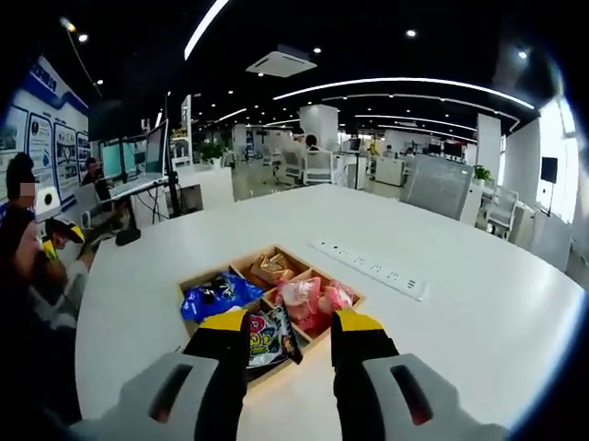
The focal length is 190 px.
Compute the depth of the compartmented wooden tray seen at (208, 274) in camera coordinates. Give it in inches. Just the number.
11.2
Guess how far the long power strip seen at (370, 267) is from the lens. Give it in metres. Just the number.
0.369
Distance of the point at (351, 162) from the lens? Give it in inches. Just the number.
131.9
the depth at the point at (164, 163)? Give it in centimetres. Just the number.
61.8
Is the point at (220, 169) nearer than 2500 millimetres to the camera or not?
yes
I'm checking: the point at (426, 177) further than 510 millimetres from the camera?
yes
